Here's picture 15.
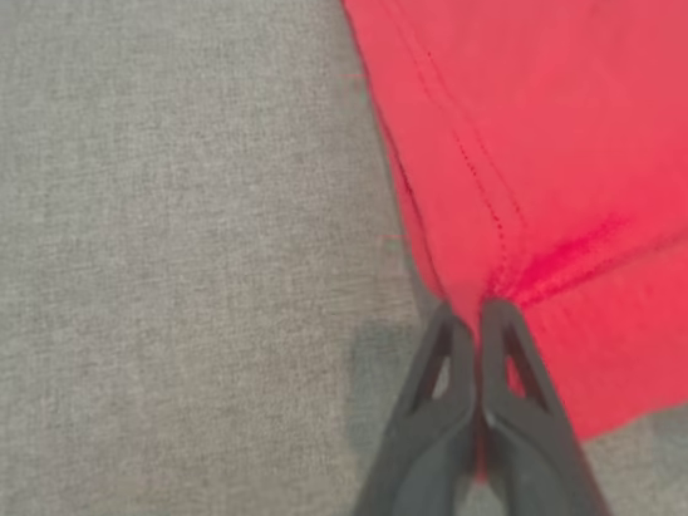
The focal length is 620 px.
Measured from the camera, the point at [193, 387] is 18.8 cm away.
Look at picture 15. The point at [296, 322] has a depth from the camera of 19.0 cm.
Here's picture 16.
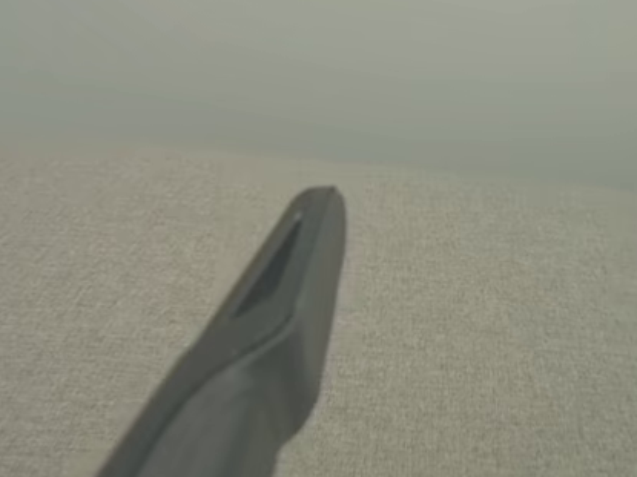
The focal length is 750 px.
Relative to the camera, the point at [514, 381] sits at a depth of 28.5 cm.
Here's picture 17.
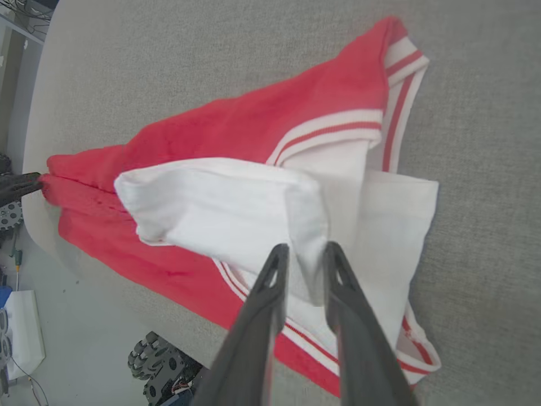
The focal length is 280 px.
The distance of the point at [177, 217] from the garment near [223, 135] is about 5.6 cm.
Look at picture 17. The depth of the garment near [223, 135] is 17.3 cm.
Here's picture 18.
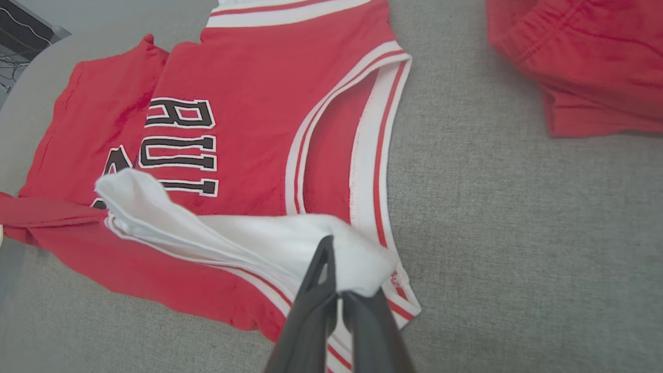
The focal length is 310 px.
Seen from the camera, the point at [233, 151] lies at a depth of 21.8 cm.
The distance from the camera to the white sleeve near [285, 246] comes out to 11.6 cm.
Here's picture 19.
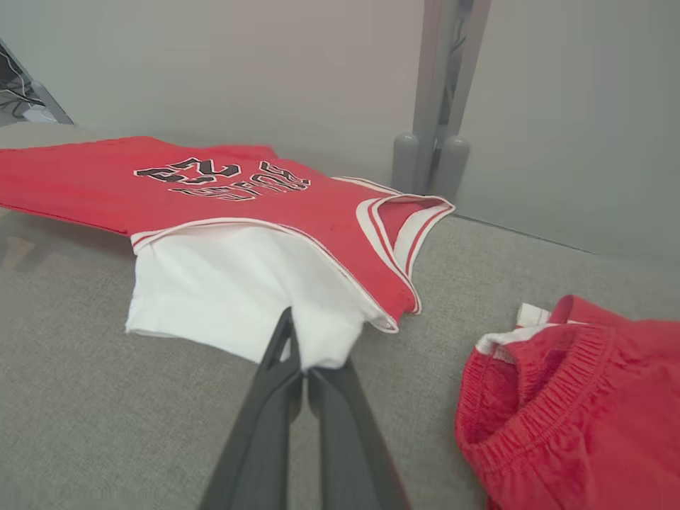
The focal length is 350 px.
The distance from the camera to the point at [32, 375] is 24.0 cm.
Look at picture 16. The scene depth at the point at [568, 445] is 25.7 cm.
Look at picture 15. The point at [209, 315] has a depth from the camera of 19.4 cm.
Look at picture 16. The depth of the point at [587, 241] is 37.6 cm.
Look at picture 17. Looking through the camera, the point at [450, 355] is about 11.1 cm away.
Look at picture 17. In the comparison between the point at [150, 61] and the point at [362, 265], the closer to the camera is the point at [362, 265].
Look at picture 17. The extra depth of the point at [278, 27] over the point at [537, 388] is 9.2 cm.
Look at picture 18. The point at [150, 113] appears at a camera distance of 23.9 cm.
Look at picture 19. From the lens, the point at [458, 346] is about 23.2 cm away.
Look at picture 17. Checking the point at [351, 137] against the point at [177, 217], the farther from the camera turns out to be the point at [177, 217].
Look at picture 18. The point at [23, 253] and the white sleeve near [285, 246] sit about 37.3 cm from each other.
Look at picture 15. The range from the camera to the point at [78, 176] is 21.3 cm.
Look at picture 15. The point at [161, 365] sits 19.1 cm from the camera.
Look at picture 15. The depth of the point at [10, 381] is 19.6 cm.
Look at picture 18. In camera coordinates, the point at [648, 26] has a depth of 11.6 cm.
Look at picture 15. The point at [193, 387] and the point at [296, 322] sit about 3.4 cm from each other.
